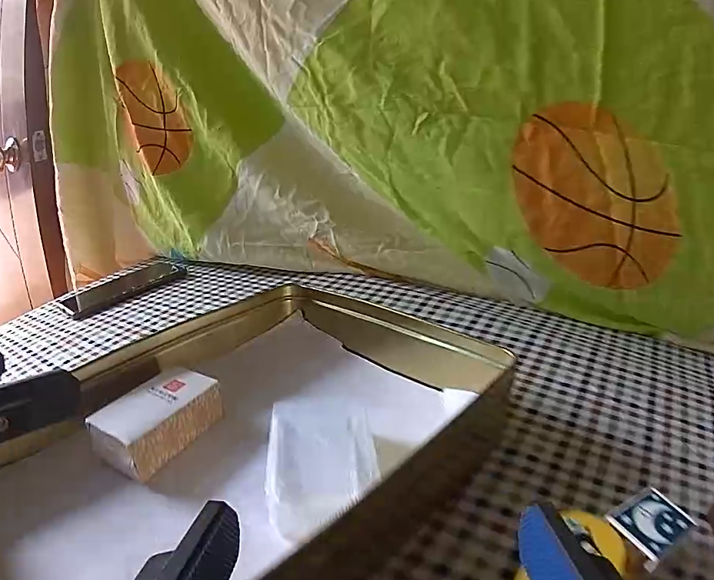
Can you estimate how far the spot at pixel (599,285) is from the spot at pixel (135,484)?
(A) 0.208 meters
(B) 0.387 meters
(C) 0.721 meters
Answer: B
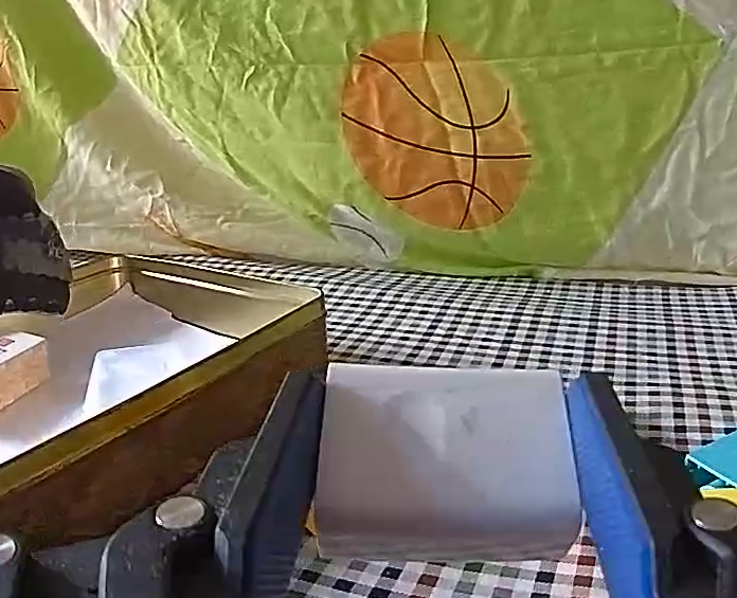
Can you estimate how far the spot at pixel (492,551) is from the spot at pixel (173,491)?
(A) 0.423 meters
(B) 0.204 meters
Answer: B
